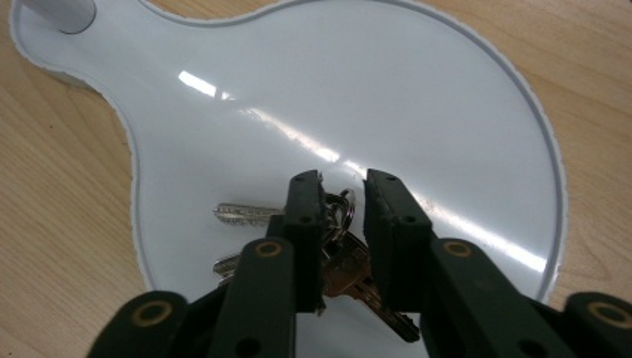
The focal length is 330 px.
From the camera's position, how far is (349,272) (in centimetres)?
9.6

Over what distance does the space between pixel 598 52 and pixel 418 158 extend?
94mm

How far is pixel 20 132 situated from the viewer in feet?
0.507

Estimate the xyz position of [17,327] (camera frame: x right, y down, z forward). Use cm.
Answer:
(-13.1, 6.6, 14.2)

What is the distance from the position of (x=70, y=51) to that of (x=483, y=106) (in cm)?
17.9

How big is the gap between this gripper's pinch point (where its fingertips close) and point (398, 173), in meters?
0.030

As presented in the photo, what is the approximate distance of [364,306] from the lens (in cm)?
12.2

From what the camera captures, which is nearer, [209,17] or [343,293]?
[343,293]

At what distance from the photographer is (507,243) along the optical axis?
12.2 cm

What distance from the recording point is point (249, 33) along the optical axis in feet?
0.459

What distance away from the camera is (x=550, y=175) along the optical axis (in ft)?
0.407

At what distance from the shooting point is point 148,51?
14.2cm

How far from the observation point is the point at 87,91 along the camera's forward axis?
15.5cm

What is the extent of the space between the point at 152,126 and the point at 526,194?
0.153 metres

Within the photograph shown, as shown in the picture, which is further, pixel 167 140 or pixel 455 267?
pixel 167 140

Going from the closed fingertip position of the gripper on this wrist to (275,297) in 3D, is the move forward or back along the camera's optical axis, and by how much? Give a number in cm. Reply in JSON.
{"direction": "back", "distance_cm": 5.7}

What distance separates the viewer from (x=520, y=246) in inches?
4.78

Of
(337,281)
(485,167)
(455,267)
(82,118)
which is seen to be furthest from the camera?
(82,118)

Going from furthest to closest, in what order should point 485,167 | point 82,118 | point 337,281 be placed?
1. point 82,118
2. point 485,167
3. point 337,281

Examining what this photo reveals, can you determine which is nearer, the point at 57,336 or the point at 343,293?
the point at 343,293

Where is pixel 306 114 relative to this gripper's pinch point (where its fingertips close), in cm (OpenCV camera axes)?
(-1.3, -3.3, 2.2)

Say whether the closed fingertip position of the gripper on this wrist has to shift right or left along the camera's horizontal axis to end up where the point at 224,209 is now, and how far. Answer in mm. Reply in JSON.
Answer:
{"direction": "left", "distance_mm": 45}

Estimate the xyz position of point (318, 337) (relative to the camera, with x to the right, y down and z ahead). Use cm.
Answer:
(0.1, 6.0, 12.1)

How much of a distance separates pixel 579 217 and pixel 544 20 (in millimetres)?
87

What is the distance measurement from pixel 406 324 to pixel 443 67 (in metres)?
0.101

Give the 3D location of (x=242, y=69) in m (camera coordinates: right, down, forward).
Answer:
(-0.031, -0.047, 0.138)

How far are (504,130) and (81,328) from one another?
196mm
